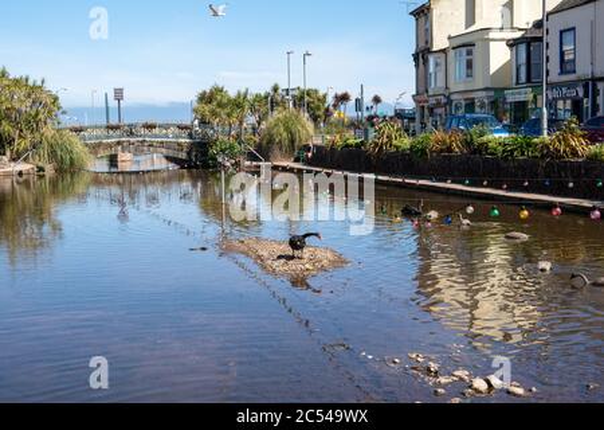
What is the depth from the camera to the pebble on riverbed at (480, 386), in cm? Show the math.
Edges: (470, 386), (490, 386)
Physical span across the line of sight ~ 28.3 cm
Span in the image = 490 - 470 = 20 px
Focal length ~ 840 px
Depth = focal length * physical span / span in the image = 840 * 28.3 / 20 = 1188.6 cm
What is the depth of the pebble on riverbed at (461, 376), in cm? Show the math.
Edges: (452, 372), (471, 378)
Physical span across the line of sight ~ 29.9 cm
Span in the image = sqrt((471 - 452)**2 + (378 - 372)**2) = 20 px
Depth = focal length * physical span / span in the image = 840 * 29.9 / 20 = 1255.8 cm
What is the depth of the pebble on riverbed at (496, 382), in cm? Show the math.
Edges: (489, 375), (500, 389)
Physical span across the line of sight ~ 25.4 cm
Span in the image = sqrt((500 - 489)**2 + (389 - 375)**2) = 18 px
Depth = focal length * physical span / span in the image = 840 * 25.4 / 18 = 1185.3 cm
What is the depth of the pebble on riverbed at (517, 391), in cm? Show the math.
Edges: (506, 389), (526, 392)
Physical span across the line of sight ~ 28.9 cm
Span in the image = sqrt((526 - 506)**2 + (392 - 389)**2) = 20 px
Depth = focal length * physical span / span in the image = 840 * 28.9 / 20 = 1213.8 cm
